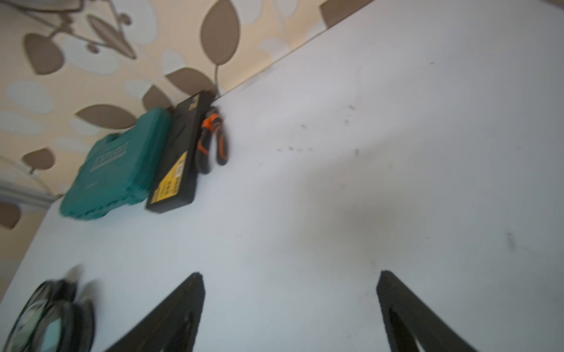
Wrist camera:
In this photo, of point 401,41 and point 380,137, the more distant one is point 401,41.
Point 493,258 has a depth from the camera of 6.0 inches.
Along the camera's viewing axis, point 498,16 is 9.6 inches out.
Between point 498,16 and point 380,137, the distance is 8.1 inches.
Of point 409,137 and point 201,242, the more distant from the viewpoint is point 201,242.
